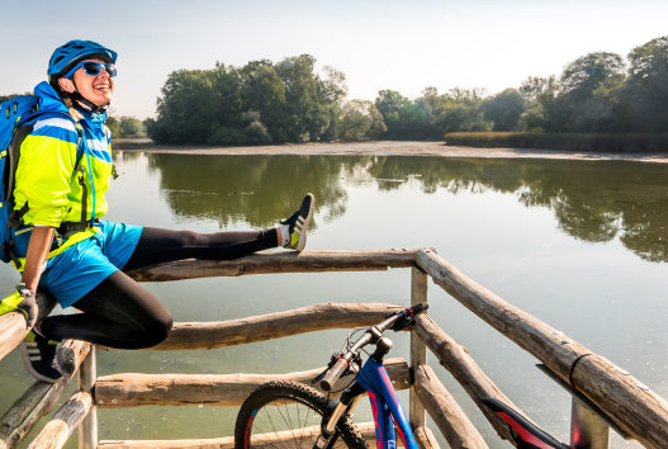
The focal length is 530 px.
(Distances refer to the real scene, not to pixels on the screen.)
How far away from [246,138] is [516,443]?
203 ft

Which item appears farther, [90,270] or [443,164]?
[443,164]

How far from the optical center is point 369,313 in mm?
3529

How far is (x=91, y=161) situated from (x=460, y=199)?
19398mm

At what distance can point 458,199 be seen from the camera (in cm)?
2098

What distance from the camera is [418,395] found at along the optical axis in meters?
3.52

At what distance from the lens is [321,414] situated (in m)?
2.52

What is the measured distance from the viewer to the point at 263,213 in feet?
55.5

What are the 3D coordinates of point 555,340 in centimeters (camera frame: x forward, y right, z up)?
(201, 81, -42)

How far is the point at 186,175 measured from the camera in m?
28.9

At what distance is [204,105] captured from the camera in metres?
64.4

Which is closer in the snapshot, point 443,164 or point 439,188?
point 439,188

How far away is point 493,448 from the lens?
5.55m

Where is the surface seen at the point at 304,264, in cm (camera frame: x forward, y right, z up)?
(343, -19, -25)

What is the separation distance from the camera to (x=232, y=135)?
61.5m

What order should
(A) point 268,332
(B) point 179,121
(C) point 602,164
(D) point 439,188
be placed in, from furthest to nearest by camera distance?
(B) point 179,121
(C) point 602,164
(D) point 439,188
(A) point 268,332

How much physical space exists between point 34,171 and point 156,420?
4.32 m

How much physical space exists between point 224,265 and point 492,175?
28.7 metres

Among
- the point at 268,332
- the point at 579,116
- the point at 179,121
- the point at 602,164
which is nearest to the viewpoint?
the point at 268,332

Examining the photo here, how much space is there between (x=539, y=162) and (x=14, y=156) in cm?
4029

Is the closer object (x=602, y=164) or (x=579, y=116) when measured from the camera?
(x=602, y=164)

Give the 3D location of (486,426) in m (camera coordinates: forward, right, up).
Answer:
(5.77, 1.58, -2.09)

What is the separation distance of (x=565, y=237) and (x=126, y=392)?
1327cm
